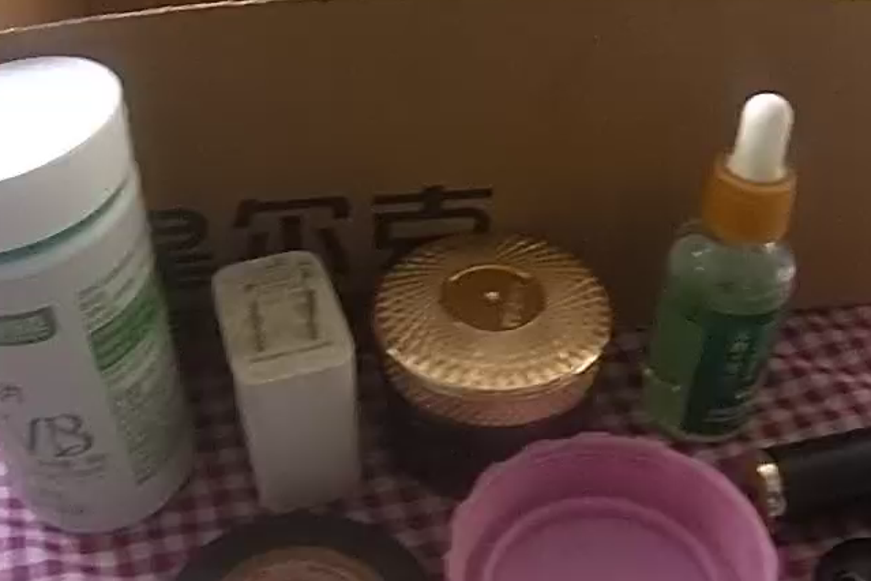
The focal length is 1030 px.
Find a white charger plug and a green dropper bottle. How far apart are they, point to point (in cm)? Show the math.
White charger plug: at (286, 378), depth ≈ 21.3 cm
Green dropper bottle: at (729, 296), depth ≈ 23.6 cm
Difference in the image plane ≈ 9.9 cm
Depth difference = 23.6 - 21.3 = 2.3 cm
Distance = sqrt(difference in the image plane^2 + depth difference^2) = sqrt(9.9^2 + 2.3^2) = 10.2 cm
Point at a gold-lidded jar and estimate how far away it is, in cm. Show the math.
Pixel: (494, 337)
Edges: (387, 375), (607, 338)
Apparent size = sqrt((607 - 387)^2 + (375 - 338)^2) = 223 px
True size ≈ 5.1 cm
Distance = focal length * true size / apparent size = 1030 * 5.1 / 223 = 23.6 cm
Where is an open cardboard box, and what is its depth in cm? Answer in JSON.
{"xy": [571, 119], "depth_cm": 23.9}
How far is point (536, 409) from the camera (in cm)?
22.9
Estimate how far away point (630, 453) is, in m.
0.238
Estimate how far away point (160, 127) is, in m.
0.212
